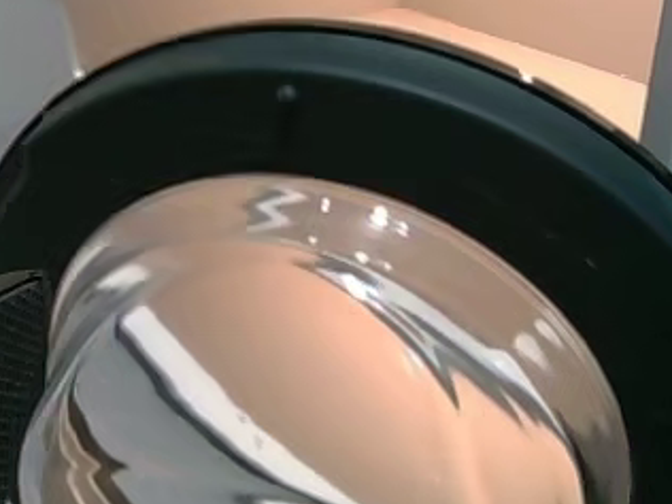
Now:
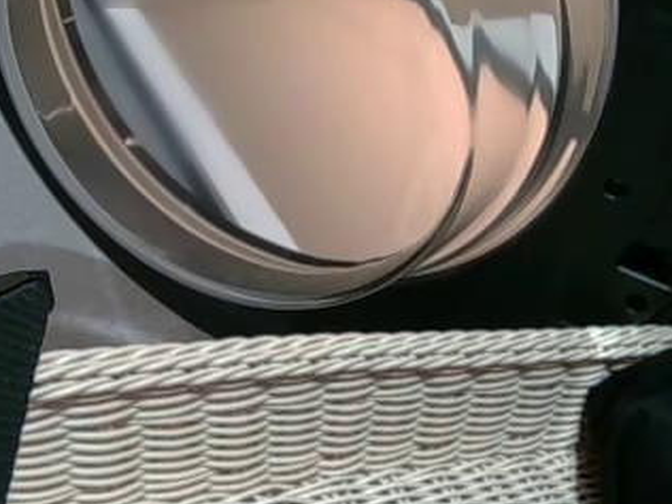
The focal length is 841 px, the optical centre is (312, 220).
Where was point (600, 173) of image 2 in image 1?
out of view
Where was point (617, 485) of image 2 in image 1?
out of view
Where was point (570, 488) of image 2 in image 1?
out of view
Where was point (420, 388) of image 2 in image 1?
out of view
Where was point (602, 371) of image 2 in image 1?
out of view
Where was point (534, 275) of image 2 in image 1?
out of view
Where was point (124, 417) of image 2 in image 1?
out of view
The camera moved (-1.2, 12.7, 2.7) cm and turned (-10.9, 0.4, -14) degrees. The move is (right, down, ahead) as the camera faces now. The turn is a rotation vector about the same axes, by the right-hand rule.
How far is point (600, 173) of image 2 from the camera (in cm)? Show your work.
In image 1: out of view, so can't triangulate
Depth ≈ 37.3 cm
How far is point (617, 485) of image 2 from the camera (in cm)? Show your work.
In image 1: out of view, so can't triangulate
Depth ≈ 36.1 cm
